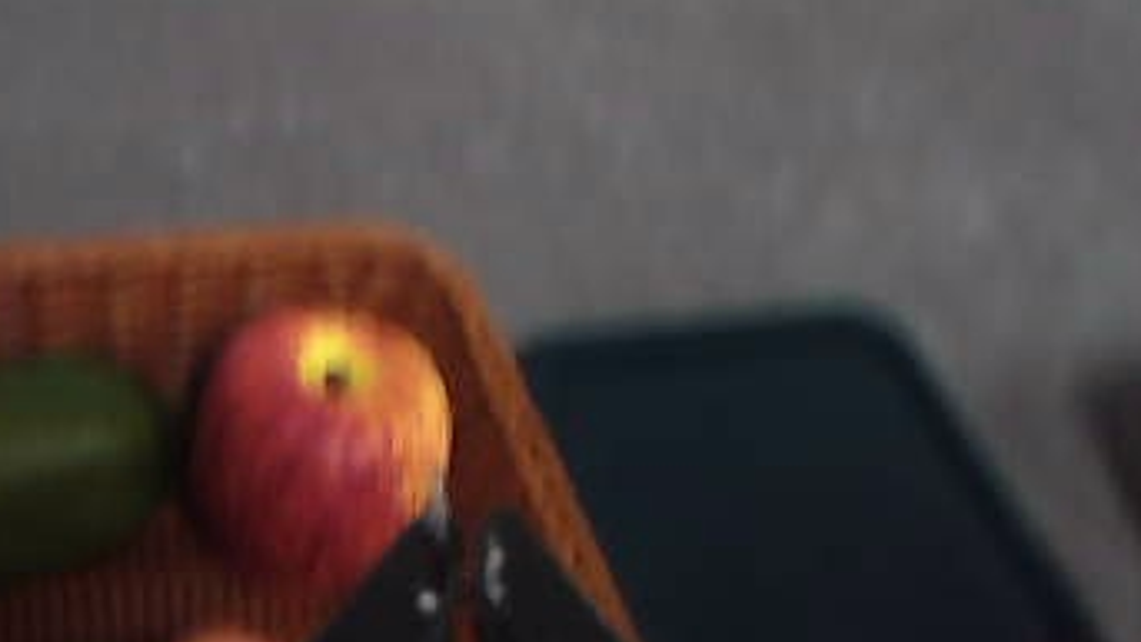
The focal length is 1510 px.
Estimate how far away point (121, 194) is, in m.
0.535
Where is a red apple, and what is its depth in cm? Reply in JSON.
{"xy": [321, 450], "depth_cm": 38.4}
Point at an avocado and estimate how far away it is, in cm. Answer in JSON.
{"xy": [18, 467], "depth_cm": 37.7}
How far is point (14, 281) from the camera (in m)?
0.419
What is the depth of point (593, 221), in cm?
58.9
